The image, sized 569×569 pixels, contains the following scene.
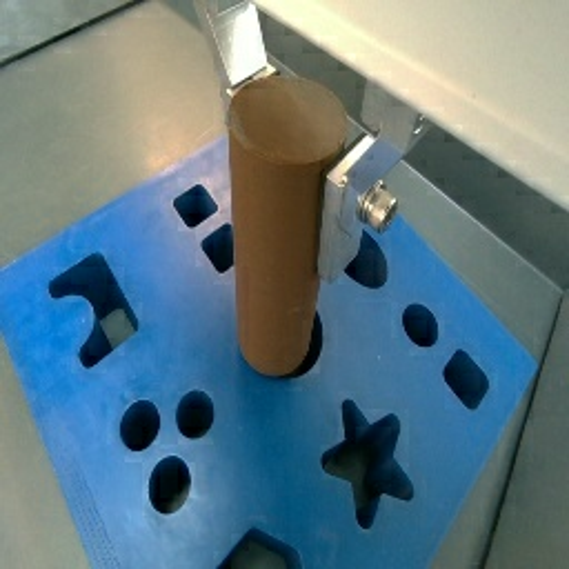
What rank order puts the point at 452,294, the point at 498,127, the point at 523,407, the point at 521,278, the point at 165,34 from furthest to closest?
the point at 165,34 → the point at 521,278 → the point at 523,407 → the point at 452,294 → the point at 498,127

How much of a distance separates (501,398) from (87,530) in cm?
21.4

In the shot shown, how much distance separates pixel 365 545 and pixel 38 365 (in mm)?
171

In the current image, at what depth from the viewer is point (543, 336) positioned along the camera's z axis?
0.901 feet

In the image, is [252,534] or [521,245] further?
[521,245]

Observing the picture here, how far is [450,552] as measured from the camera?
20.2 centimetres

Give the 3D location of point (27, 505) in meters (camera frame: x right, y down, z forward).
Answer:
(-0.139, 0.092, 0.191)

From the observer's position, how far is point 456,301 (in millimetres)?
218

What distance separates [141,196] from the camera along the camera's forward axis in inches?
8.92

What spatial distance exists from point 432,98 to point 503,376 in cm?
17.4

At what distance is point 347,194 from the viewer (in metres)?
0.106

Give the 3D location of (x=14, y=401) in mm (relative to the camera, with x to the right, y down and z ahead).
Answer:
(-163, 54, 213)

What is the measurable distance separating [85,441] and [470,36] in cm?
18.3

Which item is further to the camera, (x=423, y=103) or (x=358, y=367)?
(x=358, y=367)

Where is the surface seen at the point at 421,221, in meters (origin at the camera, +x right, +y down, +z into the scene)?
(0.130, -0.043, 0.313)

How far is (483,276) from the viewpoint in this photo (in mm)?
294

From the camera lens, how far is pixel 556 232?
28.3 centimetres

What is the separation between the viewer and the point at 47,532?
18.7 centimetres

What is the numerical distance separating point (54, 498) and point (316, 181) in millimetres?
199

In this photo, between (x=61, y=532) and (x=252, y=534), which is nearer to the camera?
(x=252, y=534)

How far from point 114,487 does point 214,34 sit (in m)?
0.147

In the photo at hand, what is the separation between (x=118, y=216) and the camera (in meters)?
0.218

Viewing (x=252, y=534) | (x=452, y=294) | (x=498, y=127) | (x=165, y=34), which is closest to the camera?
(x=498, y=127)
